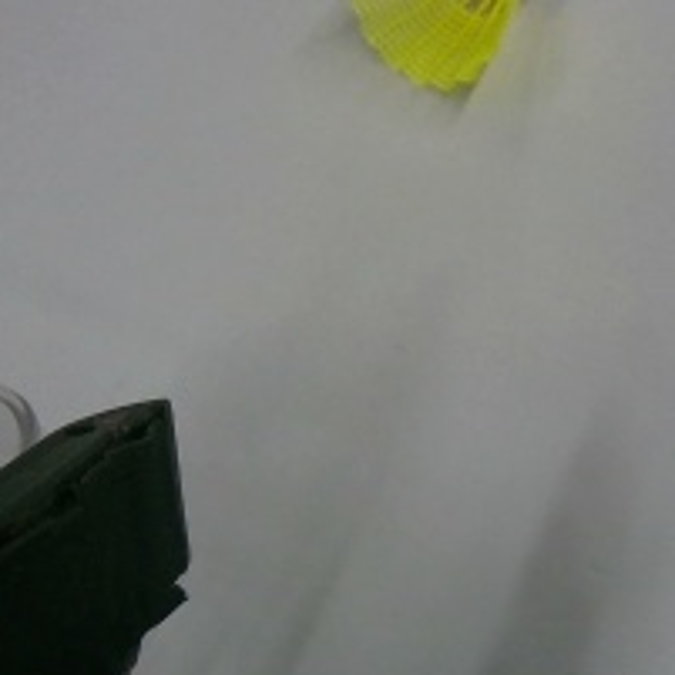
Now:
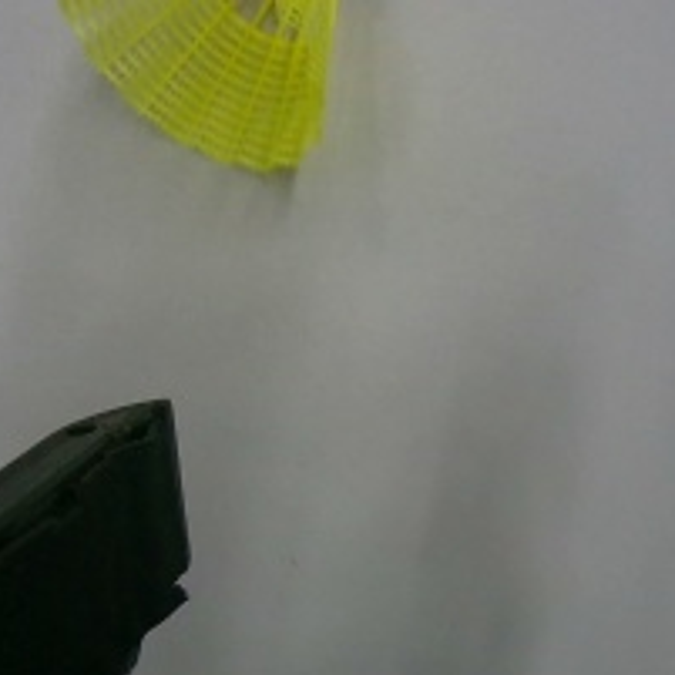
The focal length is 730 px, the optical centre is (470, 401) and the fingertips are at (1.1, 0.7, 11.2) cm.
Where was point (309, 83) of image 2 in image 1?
[494, 41]
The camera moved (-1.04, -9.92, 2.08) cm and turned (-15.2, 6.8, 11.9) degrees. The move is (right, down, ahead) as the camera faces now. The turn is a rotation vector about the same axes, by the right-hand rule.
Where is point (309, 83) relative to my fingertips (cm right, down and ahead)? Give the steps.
In image 1: (494, 41)
Lens distortion: small
With the camera's turn undone = (494, 41) rotated by (15.2, -6.8, -11.9) degrees = (290, -235)
Disparity in y = -235 - 83 = -318 px
Pixels from centre = -235 - 401 = -636 px
Depth = (focal length * move down - pixels from centre * move ahead) / disparity = (730 * (-9.92) - (-636) * 2.08) / (-318) = (-7241.6 - (-1322.88)) / (-318) = -5918.72 / (-318) = 18.6 cm
Right of the camera = (x - centre x) * depth / focal length = (309 - 470) * 18.6 / 730 = -4.1 cm
Down from the camera = (y - centre y) * depth / focal length = (83 - 401) * 18.6 / 730 = -8.1 cm
From the fingertips = (right, down, depth) - fingertips = (-4.1, -8.1, 18.6) - (1.1, 0.7, 11.2) = (-5.2, -8.8, 7.4) cm
Between the fingers? no
